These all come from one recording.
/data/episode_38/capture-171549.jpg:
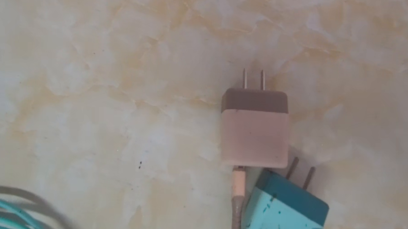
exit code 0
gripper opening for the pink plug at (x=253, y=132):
4.3cm.
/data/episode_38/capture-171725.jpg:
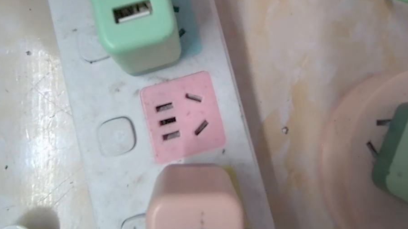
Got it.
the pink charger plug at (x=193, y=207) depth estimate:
7.7cm.
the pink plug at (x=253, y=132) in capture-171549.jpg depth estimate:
19.0cm.
